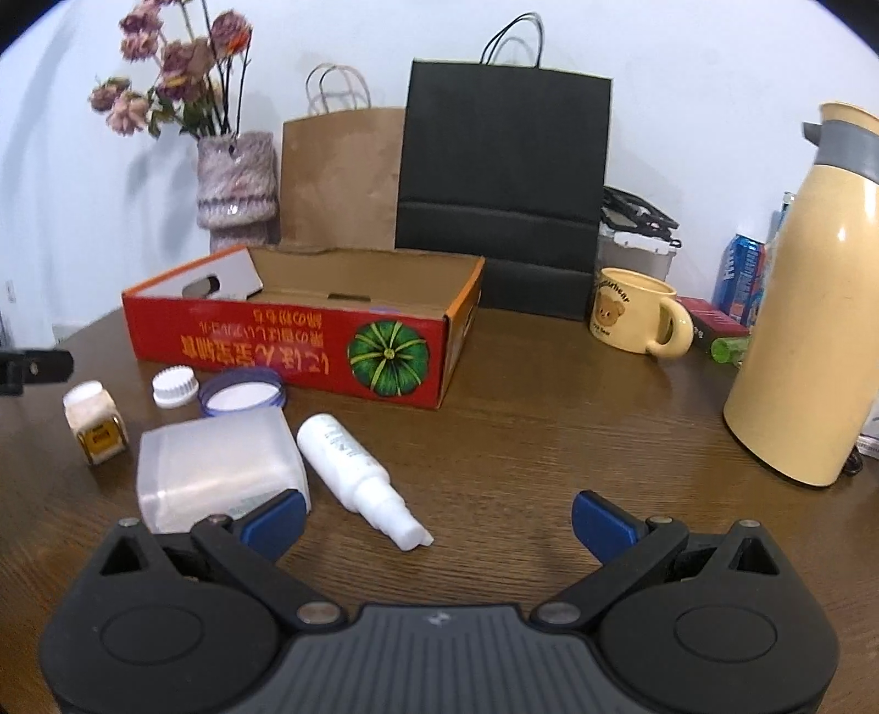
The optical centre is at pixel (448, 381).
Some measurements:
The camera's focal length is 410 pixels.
Query: Estimate where the yellow bear mug is relative to the camera in 3D, returning x, y, z in inches with axes x right, y up, z forward.
Result: 8.3, 3.7, 15.8
Query: Hey, could you tell me where the white bottle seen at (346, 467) sits relative to the gripper camera? Give me x, y, z in inches, with the axes defined as x right, y up, z forward.
Result: -1.8, -1.4, 7.7
